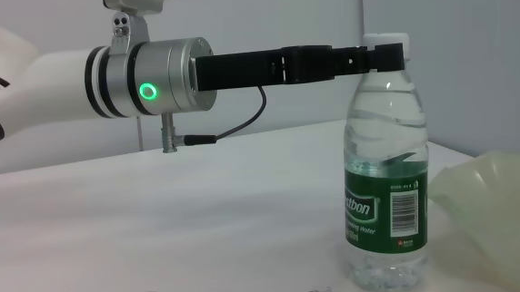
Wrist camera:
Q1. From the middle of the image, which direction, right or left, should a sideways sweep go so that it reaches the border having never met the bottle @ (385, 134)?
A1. left

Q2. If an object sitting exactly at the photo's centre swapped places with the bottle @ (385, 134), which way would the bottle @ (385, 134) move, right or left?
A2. left

